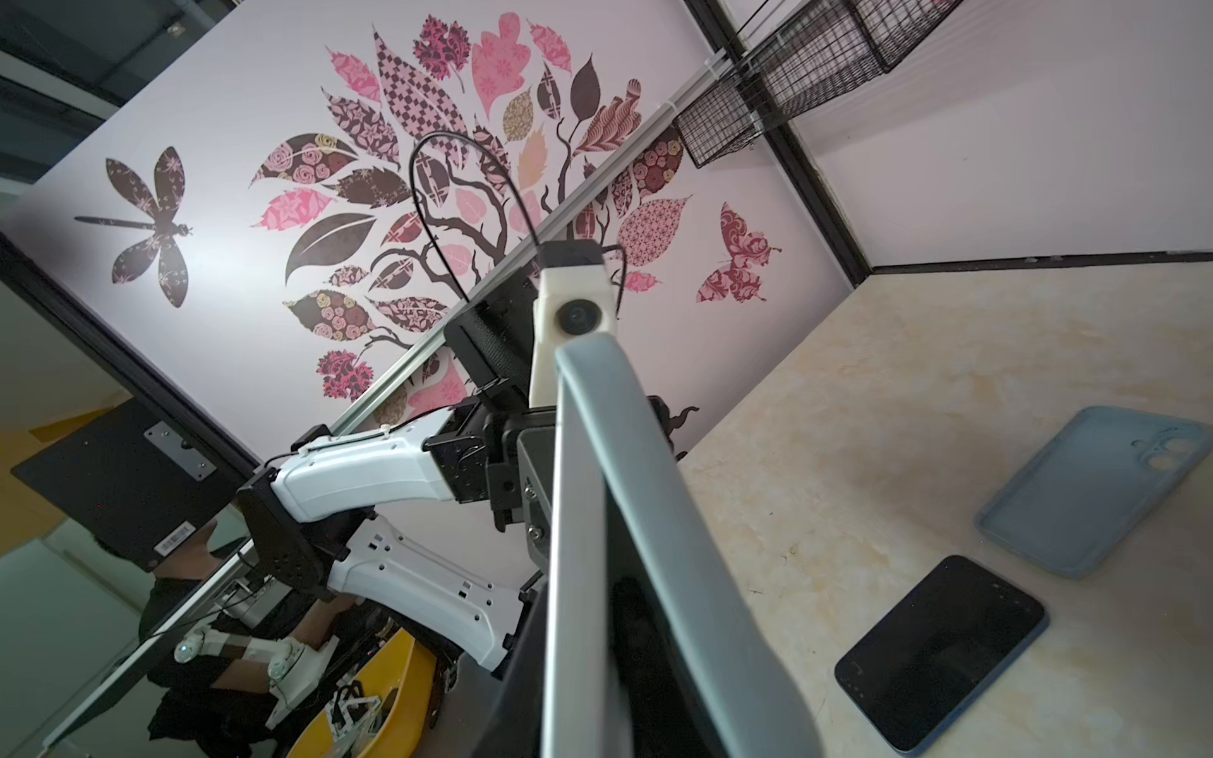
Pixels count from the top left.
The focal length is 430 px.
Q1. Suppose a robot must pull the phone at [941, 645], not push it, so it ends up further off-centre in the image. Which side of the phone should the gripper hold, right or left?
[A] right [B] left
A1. [A]

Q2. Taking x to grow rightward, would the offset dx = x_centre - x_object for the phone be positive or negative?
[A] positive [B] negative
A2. [B]

